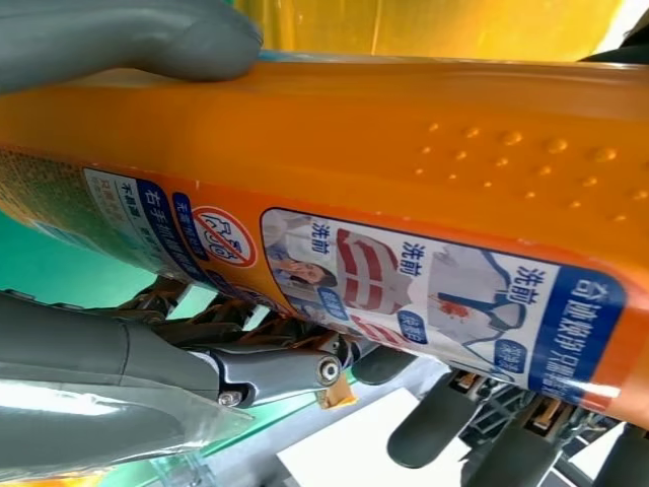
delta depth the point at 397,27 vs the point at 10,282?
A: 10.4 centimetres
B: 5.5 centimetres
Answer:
B: 5.5 centimetres
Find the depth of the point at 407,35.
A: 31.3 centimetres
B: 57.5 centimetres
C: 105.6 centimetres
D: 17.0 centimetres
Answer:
A: 31.3 centimetres
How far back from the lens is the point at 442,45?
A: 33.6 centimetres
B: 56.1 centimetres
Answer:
A: 33.6 centimetres
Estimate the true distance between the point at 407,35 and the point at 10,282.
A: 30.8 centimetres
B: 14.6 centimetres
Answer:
A: 30.8 centimetres
